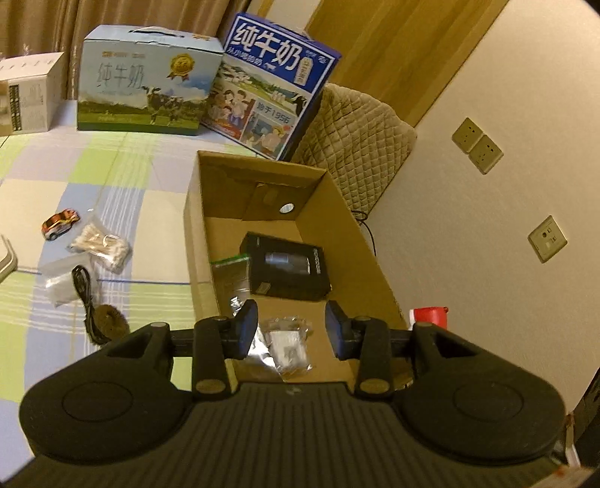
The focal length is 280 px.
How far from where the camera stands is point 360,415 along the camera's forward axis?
0.051 m

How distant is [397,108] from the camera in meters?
0.757

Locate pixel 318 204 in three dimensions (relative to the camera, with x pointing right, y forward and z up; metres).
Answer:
(0.041, 0.467, 0.059)

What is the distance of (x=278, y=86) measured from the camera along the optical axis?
0.499 metres

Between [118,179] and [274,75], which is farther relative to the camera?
[274,75]

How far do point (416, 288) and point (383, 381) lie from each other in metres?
0.863

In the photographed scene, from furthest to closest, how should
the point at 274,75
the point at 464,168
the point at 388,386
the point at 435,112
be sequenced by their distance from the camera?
the point at 435,112
the point at 464,168
the point at 274,75
the point at 388,386

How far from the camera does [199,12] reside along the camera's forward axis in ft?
3.082

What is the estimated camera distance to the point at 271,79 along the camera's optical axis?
491 mm

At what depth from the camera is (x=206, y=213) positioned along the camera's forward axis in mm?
436

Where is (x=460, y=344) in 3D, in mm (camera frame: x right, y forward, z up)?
(54, 75, -34)

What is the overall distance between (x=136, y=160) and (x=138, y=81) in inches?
5.97

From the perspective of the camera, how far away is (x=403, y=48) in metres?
0.584

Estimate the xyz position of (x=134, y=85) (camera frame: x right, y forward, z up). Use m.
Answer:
(-0.294, 0.402, 0.286)

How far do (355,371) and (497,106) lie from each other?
775 mm

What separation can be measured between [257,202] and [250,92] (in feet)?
0.839

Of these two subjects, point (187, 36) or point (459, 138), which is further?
point (459, 138)

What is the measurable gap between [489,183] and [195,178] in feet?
2.377

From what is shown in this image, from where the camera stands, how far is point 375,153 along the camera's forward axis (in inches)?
31.87

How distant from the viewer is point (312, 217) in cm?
47.9

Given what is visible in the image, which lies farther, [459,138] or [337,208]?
[459,138]

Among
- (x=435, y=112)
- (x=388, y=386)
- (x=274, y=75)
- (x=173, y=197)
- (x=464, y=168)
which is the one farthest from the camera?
(x=435, y=112)

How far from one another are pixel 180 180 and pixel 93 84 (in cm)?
26.8
